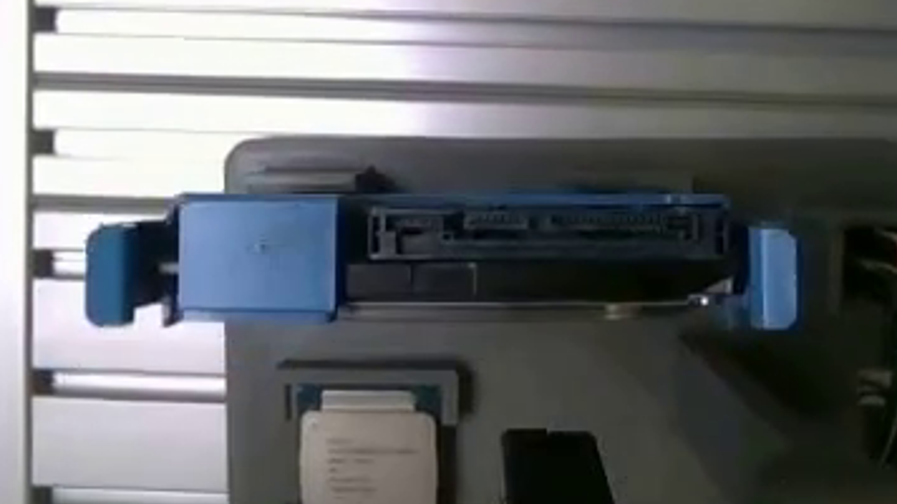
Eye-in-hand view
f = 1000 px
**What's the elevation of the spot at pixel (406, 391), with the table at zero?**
1.7 cm.

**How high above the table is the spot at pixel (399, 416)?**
2.0 cm.

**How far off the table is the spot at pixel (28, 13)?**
0.0 cm.

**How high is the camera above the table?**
31.9 cm.

